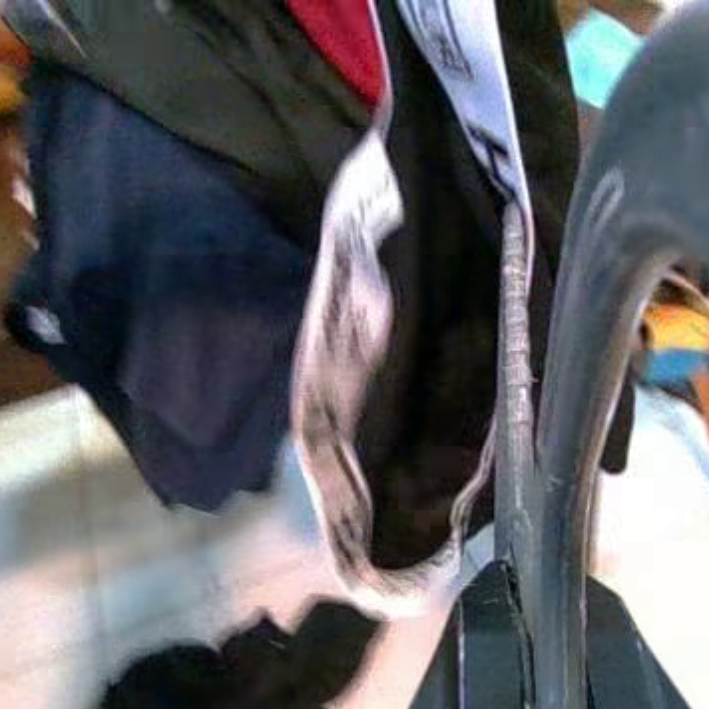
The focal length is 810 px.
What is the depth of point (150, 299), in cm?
53.1
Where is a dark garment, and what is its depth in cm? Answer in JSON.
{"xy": [158, 293], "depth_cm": 52.8}
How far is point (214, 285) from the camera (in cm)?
52.5
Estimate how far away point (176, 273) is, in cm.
52.2
